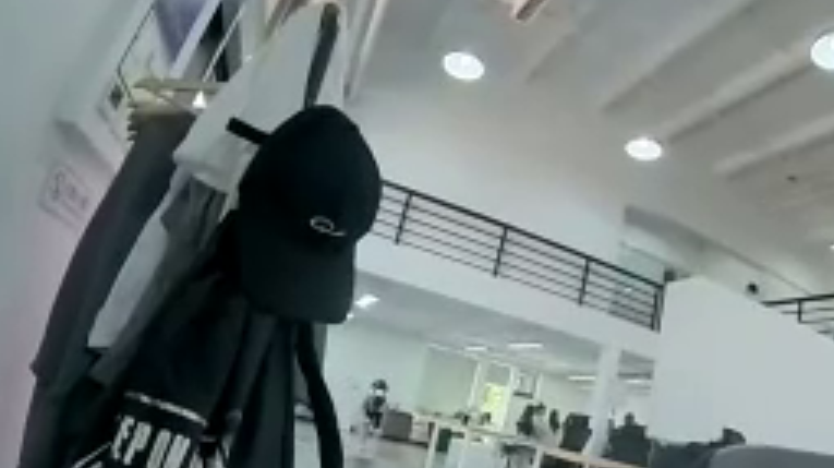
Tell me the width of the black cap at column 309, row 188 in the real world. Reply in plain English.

Around 0.150 m across.

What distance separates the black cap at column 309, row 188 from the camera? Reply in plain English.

Somewhere near 0.533 m.

